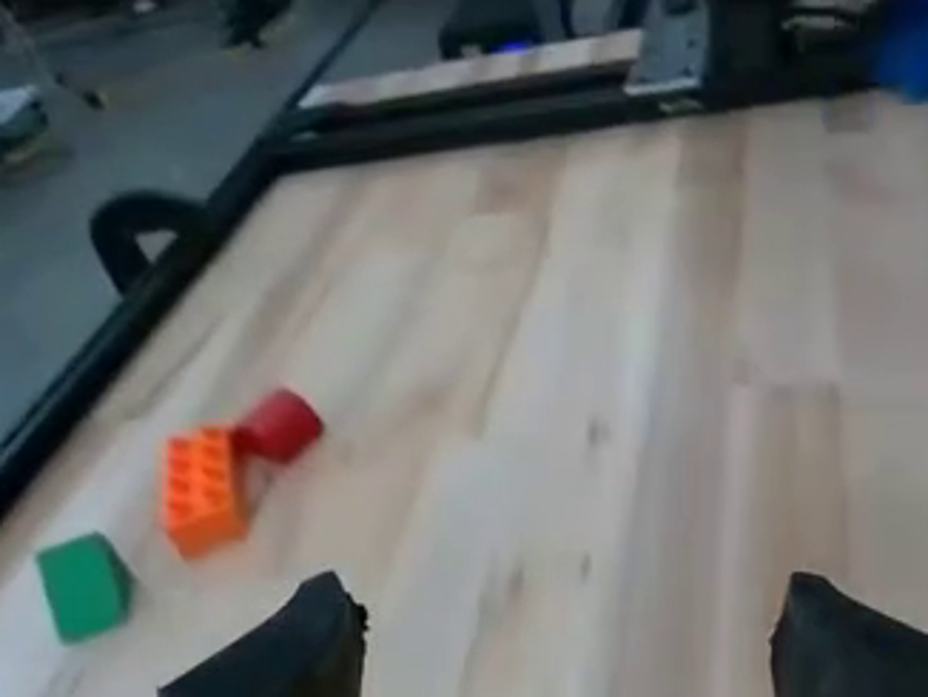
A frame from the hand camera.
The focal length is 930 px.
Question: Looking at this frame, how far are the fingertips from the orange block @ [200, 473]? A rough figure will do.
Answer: 339 millimetres.

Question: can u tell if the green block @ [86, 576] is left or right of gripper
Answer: Left.

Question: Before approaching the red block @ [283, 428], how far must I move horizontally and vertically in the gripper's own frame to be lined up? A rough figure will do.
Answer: 105 millimetres left, 79 millimetres down.

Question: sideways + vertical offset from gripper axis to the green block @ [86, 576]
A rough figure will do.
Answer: 177 millimetres left, 122 millimetres down.

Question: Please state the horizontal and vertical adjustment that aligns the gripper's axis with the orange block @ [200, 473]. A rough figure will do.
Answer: 137 millimetres left, 91 millimetres down.

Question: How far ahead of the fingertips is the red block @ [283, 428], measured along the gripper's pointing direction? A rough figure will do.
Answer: 327 millimetres.

